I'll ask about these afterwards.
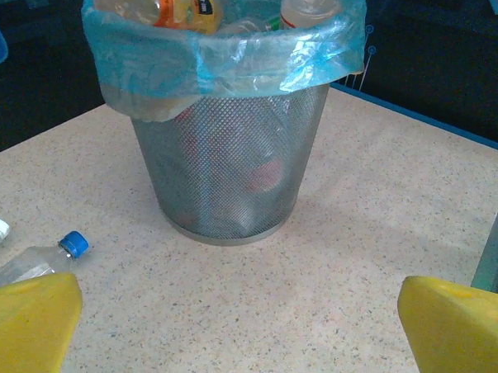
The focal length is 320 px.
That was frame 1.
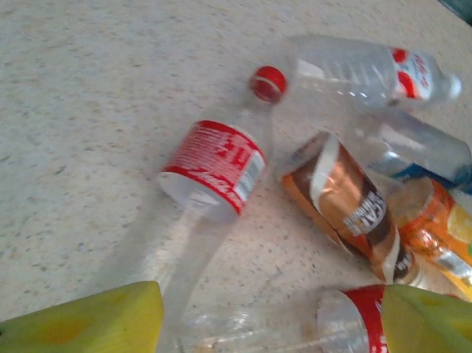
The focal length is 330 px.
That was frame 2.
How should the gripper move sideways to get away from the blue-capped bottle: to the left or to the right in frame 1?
right
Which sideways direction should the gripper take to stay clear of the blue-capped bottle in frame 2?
left
